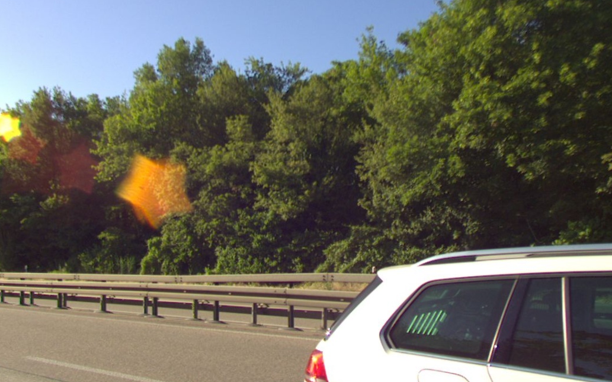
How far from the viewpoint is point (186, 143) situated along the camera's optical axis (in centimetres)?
3985

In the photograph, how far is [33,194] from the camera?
44792 millimetres

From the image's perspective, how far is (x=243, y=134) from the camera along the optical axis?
3701 centimetres

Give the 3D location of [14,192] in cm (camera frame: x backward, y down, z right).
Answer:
(-4697, 2, -2414)

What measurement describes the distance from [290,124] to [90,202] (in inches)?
1167

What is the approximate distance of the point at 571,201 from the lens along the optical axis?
23.9 meters

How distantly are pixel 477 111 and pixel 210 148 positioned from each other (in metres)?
19.9

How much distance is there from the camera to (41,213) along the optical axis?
45035mm

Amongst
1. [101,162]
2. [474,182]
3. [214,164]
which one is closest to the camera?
[474,182]

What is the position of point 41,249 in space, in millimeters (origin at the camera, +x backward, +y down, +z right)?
(-47410, 4664, -22133)

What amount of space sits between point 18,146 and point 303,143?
2729 centimetres

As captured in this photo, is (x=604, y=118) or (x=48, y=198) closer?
(x=604, y=118)

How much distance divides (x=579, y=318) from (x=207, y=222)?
109ft

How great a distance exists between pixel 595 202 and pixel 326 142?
15.1 metres

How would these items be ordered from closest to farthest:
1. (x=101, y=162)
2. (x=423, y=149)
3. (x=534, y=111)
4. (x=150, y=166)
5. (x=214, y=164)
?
1. (x=534, y=111)
2. (x=423, y=149)
3. (x=214, y=164)
4. (x=150, y=166)
5. (x=101, y=162)

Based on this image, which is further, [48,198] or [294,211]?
[48,198]

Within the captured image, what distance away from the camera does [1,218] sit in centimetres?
4489

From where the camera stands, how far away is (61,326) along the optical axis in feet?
37.4

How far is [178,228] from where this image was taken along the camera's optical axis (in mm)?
36585

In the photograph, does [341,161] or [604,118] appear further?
[341,161]

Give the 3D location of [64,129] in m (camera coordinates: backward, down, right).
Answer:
(-48.12, -5.00, -20.21)

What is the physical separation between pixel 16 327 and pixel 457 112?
717 inches

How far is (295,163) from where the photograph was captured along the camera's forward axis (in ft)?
106
